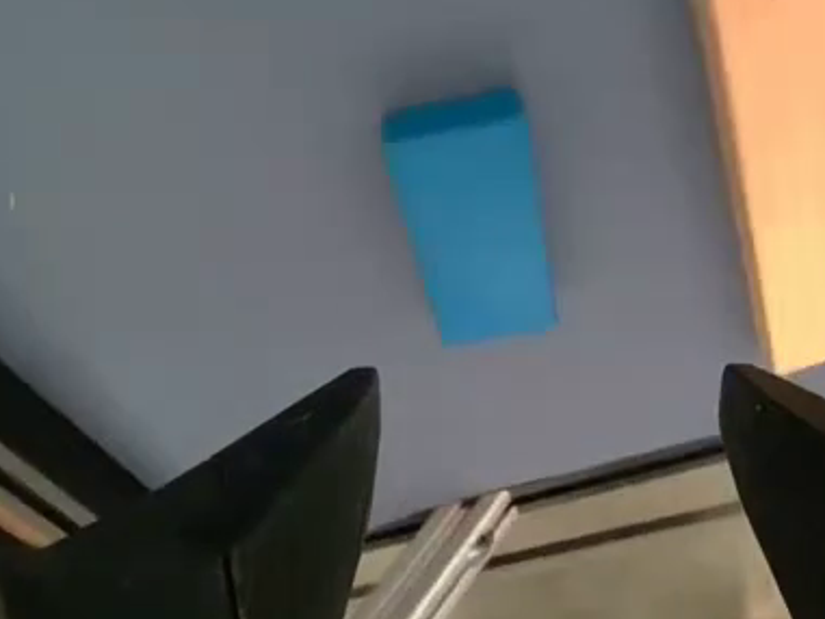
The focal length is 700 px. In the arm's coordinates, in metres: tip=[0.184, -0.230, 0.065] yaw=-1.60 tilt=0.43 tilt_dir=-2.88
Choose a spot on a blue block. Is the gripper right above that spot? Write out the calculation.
Blue block: pixel (473, 215)
Where the gripper would land: (500, 206)
Error right in the picture ≈ -0.006 m
Error up in the picture ≈ -0.002 m
Picture right, in the arm's axes = (cos(yaw), sin(yaw)) = (cos(-1.60), sin(-1.60)) = (-0.029, -1.000)
Picture up, in the arm's axes = (-sin(yaw), cos(yaw)) = (1.000, -0.029)
Move = error right × picture right + error up × picture up = -0.006 × (-0.029, -1.000) + (-0.002) × (1.000, -0.029) = (-0.002, 0.006) m
Goal = tip + move = (0.184, -0.230) + (-0.002, 0.006) = (0.182, -0.224) m
Distance to move = √((-0.002)² + 0.006²) = 0.006 m
Lined up (within 0.02 m)? 0.006 < 0.02, so yes
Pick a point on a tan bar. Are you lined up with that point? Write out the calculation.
Tan bar: pixel (800, 130)
Where the gripper would land: (500, 206)
Error right in the picture ≈ 0.061 m
Error up in the picture ≈ 0.014 m
Picture right, in the arm's axes = (cos(yaw), sin(yaw)) = (cos(-1.60), sin(-1.60)) = (-0.029, -1.000)
Picture up, in the arm's axes = (-sin(yaw), cos(yaw)) = (1.000, -0.029)
Move = error right × picture right + error up × picture up = 0.061 × (-0.029, -1.000) + 0.014 × (1.000, -0.029) = (0.012, -0.061) m
Goal = tip + move = (0.184, -0.230) + (0.012, -0.061) = (0.196, -0.291) m
Distance to move = √(0.012² + (-0.061)²) = 0.062 m
Lined up (within 0.02 m)? 0.062 ≥ 0.02, so no
